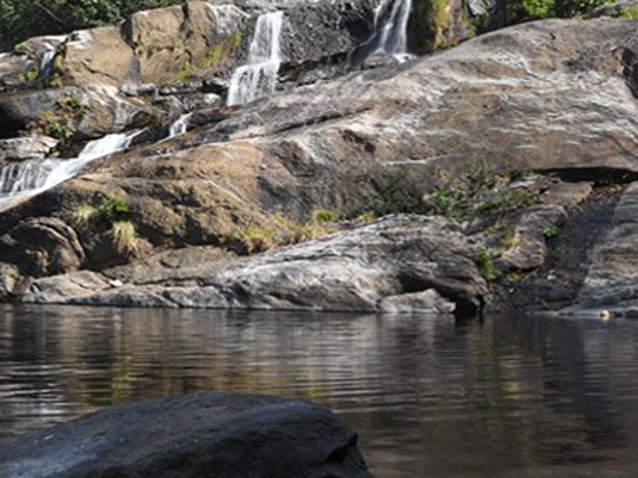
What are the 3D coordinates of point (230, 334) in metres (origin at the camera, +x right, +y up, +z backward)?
(-1.06, -1.13, -12.55)

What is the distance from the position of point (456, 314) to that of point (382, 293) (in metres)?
1.47

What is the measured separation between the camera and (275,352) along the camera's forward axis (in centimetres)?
1032

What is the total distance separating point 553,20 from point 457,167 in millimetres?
6357

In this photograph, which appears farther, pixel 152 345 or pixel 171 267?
pixel 171 267

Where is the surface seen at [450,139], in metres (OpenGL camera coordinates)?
(2.58, 1.99, -21.43)

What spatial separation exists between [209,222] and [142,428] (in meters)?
15.9

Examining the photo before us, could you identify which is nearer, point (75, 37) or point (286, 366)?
point (286, 366)

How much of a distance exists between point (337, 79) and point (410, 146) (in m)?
5.76

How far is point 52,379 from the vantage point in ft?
26.1

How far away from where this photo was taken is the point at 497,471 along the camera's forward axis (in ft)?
15.8

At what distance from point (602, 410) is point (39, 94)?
2280 centimetres

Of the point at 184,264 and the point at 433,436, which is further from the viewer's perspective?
the point at 184,264

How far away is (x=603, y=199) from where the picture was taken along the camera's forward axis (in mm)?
18508

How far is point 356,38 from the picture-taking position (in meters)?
31.6

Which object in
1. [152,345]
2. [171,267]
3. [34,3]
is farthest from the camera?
[34,3]

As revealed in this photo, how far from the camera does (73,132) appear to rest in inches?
1061

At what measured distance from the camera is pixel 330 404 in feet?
22.6

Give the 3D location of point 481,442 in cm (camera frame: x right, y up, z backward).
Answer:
(82, -104, -556)

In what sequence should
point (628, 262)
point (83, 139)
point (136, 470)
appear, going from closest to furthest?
point (136, 470) < point (628, 262) < point (83, 139)

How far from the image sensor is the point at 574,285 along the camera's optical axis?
1681 centimetres

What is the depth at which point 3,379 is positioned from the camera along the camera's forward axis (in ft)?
26.0

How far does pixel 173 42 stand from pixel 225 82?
286 centimetres
